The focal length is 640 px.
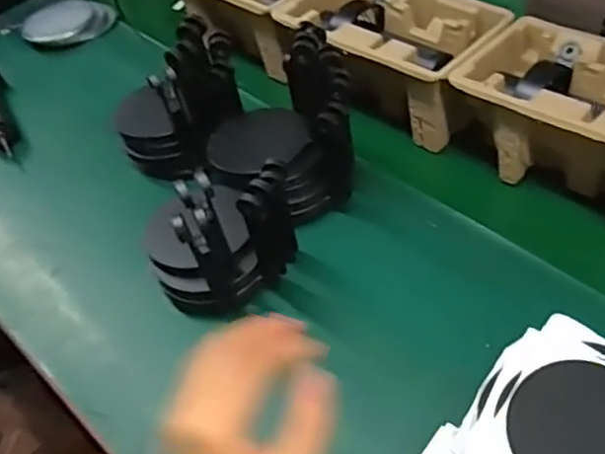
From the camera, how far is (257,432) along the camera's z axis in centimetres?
32.7

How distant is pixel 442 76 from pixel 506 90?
6.1 centimetres

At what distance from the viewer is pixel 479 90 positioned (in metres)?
0.56

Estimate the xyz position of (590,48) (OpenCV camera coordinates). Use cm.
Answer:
(27.8, -17.3, 58.3)

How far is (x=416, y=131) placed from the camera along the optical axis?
0.66 m

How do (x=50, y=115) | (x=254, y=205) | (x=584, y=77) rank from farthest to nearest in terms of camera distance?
1. (x=50, y=115)
2. (x=584, y=77)
3. (x=254, y=205)

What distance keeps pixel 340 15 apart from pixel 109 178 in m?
0.32

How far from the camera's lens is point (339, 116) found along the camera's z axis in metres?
0.54

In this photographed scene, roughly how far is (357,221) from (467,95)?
161 millimetres

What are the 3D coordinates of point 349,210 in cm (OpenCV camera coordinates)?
(4.8, -1.6, 62.6)

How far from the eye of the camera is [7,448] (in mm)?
1197

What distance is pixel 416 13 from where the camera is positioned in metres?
0.70

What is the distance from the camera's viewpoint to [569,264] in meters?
0.62

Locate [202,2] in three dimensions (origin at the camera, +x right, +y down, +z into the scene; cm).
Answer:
(-11.9, -27.9, 82.0)

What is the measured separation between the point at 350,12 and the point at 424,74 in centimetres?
14.2

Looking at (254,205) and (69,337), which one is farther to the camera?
(69,337)

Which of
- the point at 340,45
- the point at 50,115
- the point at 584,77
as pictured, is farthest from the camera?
the point at 50,115

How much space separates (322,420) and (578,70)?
1.392 ft

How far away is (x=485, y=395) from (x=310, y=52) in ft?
1.02

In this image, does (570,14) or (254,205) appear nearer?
(254,205)

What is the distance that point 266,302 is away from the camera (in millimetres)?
580

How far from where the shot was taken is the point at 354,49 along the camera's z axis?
25.03 inches

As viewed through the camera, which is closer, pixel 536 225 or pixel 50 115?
pixel 536 225
